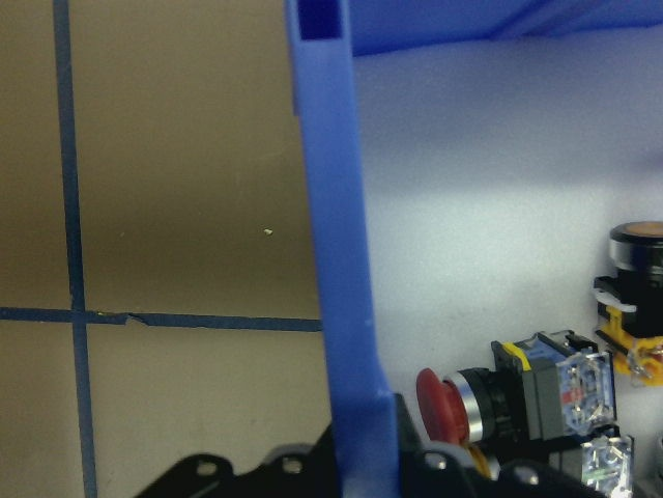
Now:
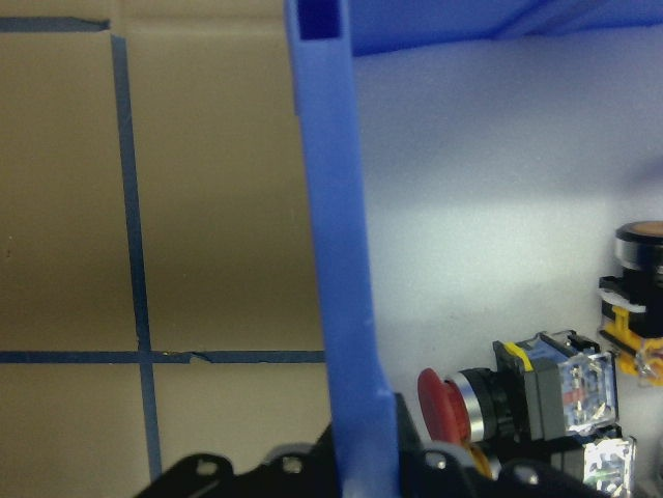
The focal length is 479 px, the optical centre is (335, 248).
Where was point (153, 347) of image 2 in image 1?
[88, 306]
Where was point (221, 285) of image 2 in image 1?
[160, 247]
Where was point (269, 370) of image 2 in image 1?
[208, 336]
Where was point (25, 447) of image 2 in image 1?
out of view
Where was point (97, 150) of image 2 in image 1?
[33, 99]
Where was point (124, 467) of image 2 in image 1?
[54, 429]
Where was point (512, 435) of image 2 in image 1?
moved
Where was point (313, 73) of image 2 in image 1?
moved
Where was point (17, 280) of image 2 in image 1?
out of view
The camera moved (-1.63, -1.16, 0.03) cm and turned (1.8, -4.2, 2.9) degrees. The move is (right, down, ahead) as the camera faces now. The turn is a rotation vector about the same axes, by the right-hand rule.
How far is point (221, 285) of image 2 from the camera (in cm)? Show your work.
Match in image 1: (160, 247)
Lens distortion: small
With the camera's turn undone = (160, 247) rotated by (-1.8, 4.2, -2.9) degrees = (199, 270)
Shift in x = 199 - 221 = -22 px
Pixels from centre = 199 - 335 = -136 px
Depth = (focal length * move right - pixels from centre * move ahead) / shift = (479 * (-1.63) - (-136) * 0.03) / (-22) = (-780.77 - (-4.08)) / (-22) = -776.69 / (-22) = 35.3 cm
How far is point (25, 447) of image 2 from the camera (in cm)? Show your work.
Match in image 1: out of view, so can't triangulate
Depth by eye: about 38.2 cm
